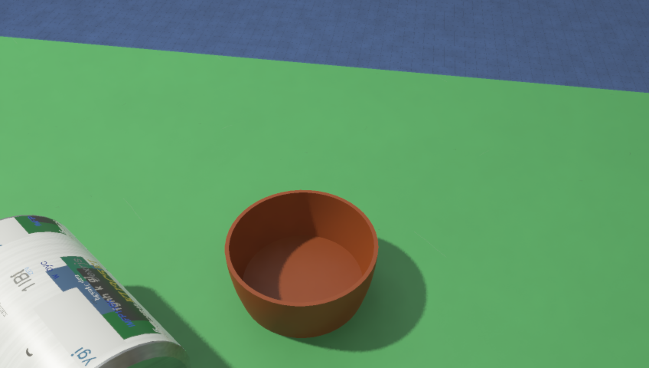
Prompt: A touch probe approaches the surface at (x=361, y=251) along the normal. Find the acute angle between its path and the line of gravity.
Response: 80 degrees.

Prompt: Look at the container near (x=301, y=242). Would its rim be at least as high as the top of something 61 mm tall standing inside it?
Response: No.

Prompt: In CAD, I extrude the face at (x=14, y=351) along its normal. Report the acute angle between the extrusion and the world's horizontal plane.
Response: 65 degrees.

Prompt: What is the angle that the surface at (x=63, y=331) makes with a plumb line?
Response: 88 degrees.

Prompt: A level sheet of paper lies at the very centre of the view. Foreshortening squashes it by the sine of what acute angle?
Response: 43 degrees.

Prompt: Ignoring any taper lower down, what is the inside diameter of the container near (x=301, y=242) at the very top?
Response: 77 mm.

